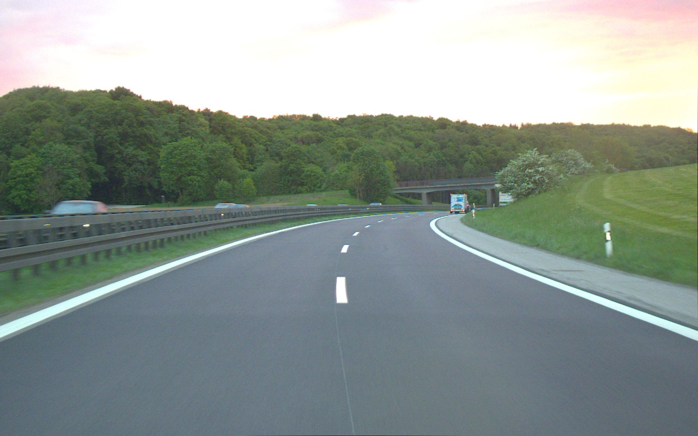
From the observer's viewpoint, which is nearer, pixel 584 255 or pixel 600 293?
pixel 600 293

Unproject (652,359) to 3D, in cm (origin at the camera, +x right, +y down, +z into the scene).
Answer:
(297, 141, 1213)

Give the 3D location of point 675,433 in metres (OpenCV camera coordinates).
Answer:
(2.17, 1.44, 8.23)

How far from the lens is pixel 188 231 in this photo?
36.3 metres

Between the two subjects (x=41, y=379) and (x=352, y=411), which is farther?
(x=41, y=379)

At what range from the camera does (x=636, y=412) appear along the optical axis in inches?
357

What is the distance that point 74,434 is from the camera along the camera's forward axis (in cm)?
802

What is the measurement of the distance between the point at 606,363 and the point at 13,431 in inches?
234

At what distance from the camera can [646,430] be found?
8.44 metres

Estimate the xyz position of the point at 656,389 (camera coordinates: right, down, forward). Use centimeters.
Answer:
(250, 141, 1007)

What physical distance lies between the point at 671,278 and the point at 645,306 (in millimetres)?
6591

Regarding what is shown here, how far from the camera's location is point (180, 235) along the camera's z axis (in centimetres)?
3422

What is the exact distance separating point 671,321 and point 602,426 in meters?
7.74

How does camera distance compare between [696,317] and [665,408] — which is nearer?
[665,408]

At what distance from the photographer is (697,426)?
8460 millimetres

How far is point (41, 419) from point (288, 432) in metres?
1.81

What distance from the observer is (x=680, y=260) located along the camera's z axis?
25.3 meters

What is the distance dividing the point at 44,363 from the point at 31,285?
8.03 meters

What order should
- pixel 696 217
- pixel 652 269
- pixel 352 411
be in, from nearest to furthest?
1. pixel 352 411
2. pixel 652 269
3. pixel 696 217

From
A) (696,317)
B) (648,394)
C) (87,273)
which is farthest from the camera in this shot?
(87,273)

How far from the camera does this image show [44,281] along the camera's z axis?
66.6 feet

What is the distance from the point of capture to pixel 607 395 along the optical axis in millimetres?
9889

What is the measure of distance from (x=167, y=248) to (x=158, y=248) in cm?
106
